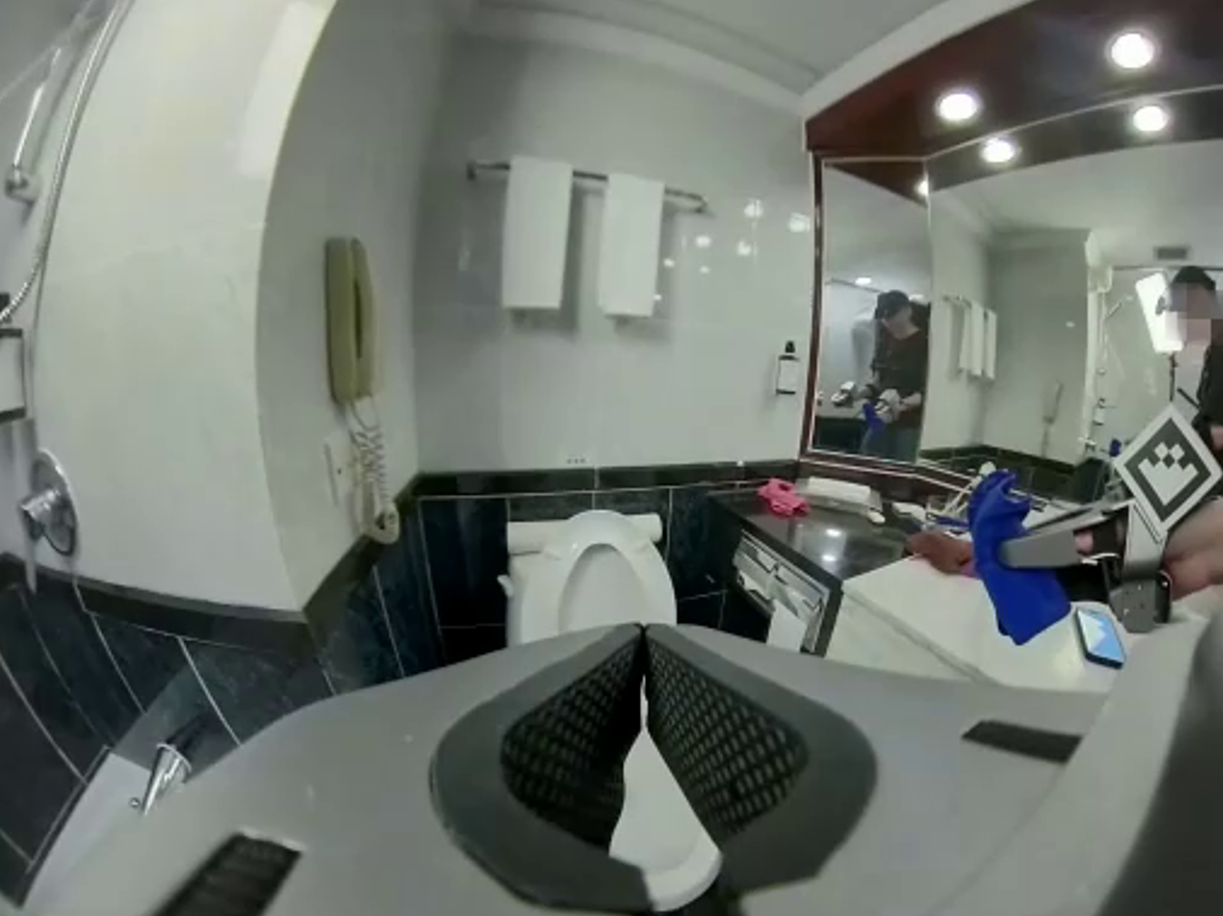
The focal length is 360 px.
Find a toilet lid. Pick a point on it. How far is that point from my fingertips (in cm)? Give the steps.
Where the fingertips would meet: at (670, 609), depth ≈ 11.0 cm
Toilet lid: at (598, 571), depth ≈ 79.7 cm
Ahead = object depth − fingertip depth = 79.7 − 11.0 = 68.7 cm
Right of the fingertips ≈ -11.5 cm
Down from the fingertips ≈ 24.1 cm
Total distance = √(ahead² + right² + down²) = √(68.7² + (-11.5)² + 24.1²) = 73.7 cm
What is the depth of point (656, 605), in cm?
81.5
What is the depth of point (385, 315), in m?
0.584
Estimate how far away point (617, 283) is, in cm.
80.9
